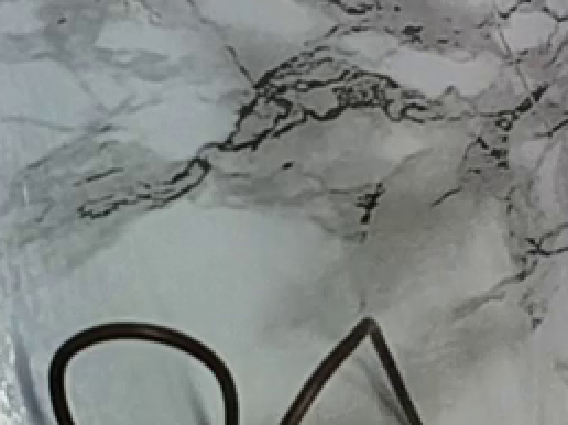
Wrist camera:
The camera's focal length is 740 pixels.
Which would the camera see as farther away: the spot at (547, 254) or the spot at (340, 408)? -> The spot at (547, 254) is the more distant one.
how much further is the spot at (525, 271) than the spot at (263, 267) from the cam
Measure in millimetres. -> Looks like 28 mm.
Find the distance between the spot at (42, 357) and the camera. Measure in millimetres. -> I'd say 91 mm.
Along the viewing direction, how far away is the spot at (381, 212)? Measure in millimetres. -> The spot at (381, 212) sits about 123 mm away.
Between the spot at (263, 267) and the spot at (42, 357), how far is it? Measure in millimetres. -> About 35 mm.
How far is the spot at (278, 362) from me, looking through this camera? Measure in millimetres. -> About 108 mm.
